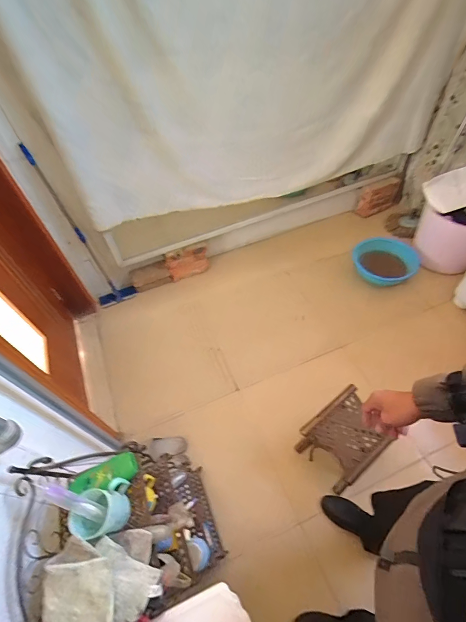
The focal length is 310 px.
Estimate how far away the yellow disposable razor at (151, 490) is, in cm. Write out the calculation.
Edge pixels: (147, 473), (152, 511)
True size across the line of sight ≈ 10.6 cm
Apparent size = √((152 − 147)² + (511 − 473)²) = 38 px
Depth = focal length × true size / apparent size = 310 × 10.6 / 38 = 86.5 cm
